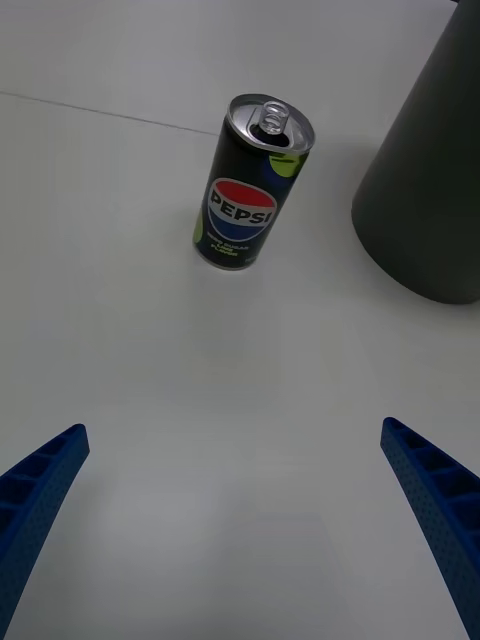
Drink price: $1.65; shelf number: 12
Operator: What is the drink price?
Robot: The drink price is $1.65.
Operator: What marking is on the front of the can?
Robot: It has a round red, white and blue logo with the word PEPSI across it.
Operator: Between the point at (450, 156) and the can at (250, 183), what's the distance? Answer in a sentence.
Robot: A straight line from the point at (450, 156) to the can at (250, 183) would be 5.6 inches long.
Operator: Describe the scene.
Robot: A dark Pepsi can with its top opened stands on a white surface, with a large dark gray rounded object to its right. Two blue gripper fingers reach in from the lower left and lower right corners.
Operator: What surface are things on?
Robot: They are on a smooth, plain white surface with a thin dark line across it.
